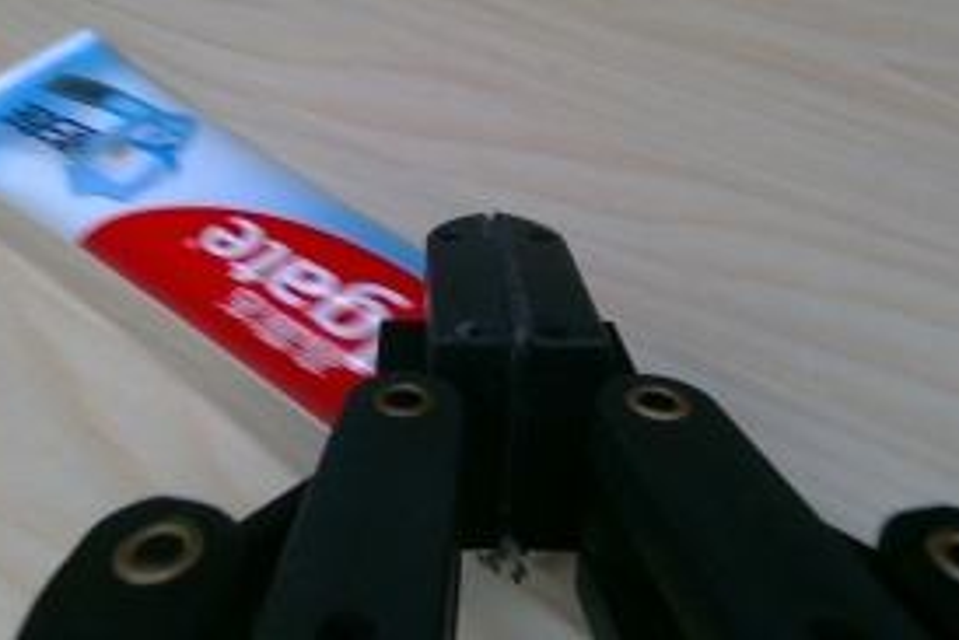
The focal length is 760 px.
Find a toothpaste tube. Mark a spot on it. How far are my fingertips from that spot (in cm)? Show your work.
Where the fingertips would meet: pixel (472, 264), depth ≈ 11.2 cm
Toothpaste tube: pixel (271, 264), depth ≈ 14.7 cm
Ahead = object depth − fingertip depth = 14.7 − 11.2 = 3.5 cm
Right of the fingertips ≈ -3.6 cm
Down from the fingertips ≈ 0.2 cm
Total distance = √(ahead² + right² + down²) = √(3.5² + (-3.6)² + 0.2²) = 5.0 cm
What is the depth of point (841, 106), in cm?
19.3
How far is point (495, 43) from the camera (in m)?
0.217
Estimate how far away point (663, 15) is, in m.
0.218
